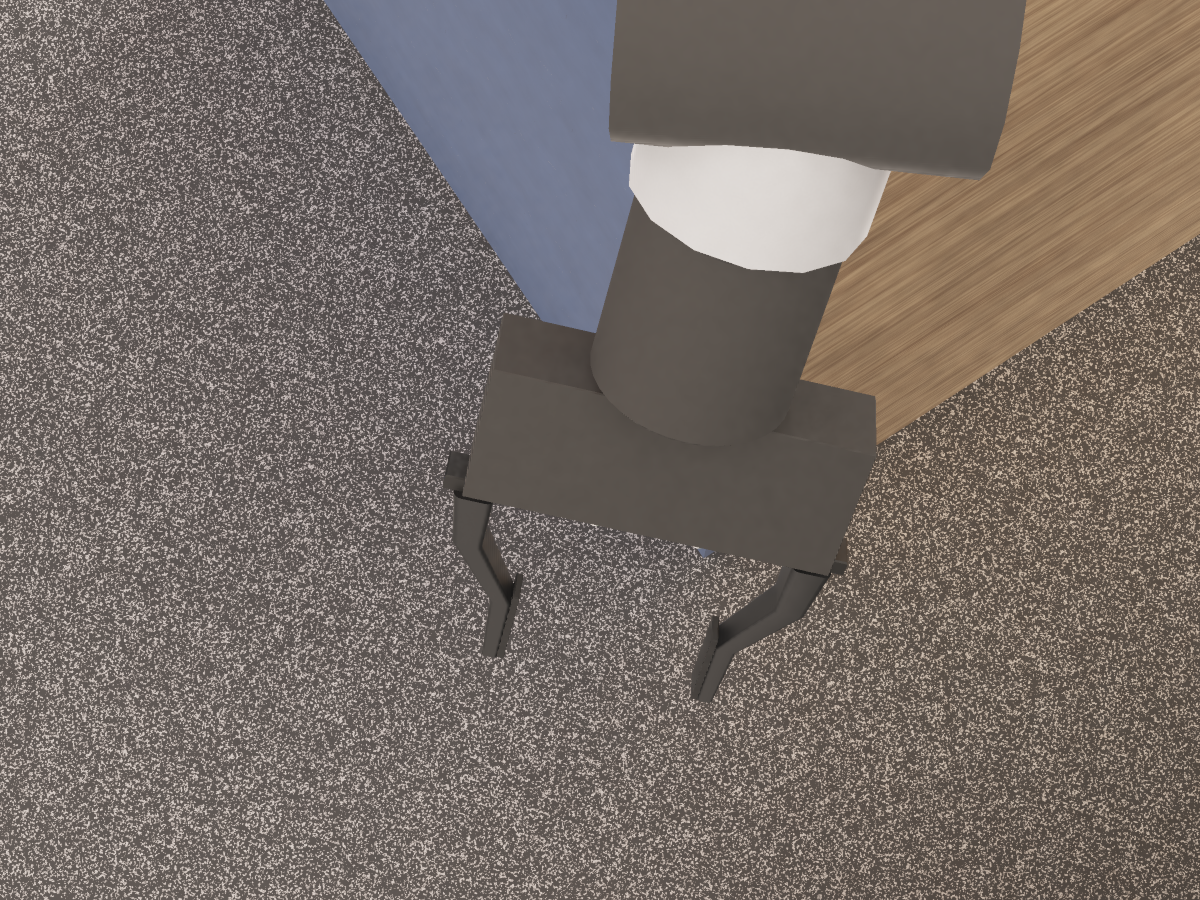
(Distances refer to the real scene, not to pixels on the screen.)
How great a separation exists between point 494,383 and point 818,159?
5.37 inches

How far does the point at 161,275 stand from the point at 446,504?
1.131 feet

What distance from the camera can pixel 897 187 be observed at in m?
1.20

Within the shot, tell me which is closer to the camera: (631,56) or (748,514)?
(631,56)

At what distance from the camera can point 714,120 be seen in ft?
1.92

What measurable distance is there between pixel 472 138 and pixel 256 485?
16.23 inches

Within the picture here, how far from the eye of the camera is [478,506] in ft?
2.38

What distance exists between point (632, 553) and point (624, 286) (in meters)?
1.36

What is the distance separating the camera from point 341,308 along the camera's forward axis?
2.06 metres

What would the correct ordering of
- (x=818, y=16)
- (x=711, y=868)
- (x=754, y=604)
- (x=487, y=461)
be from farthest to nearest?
(x=711, y=868) → (x=754, y=604) → (x=487, y=461) → (x=818, y=16)

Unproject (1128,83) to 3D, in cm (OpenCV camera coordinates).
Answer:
(31.2, -21.6, 131.9)

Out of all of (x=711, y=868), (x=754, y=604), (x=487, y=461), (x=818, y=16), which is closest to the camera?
(x=818, y=16)

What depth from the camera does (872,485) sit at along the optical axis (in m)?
2.02

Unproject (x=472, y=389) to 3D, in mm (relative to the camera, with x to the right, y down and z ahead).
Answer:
(-117, -55, 2044)

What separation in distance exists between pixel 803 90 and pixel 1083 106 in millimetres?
773

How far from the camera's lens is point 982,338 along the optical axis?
1.85 m

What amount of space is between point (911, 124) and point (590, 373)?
0.15 m

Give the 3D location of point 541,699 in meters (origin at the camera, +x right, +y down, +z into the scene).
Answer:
(-0.052, 0.221, 1.978)

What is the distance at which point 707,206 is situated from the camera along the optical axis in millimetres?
612

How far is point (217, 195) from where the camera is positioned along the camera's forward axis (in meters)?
2.09

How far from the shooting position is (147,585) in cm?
200.4
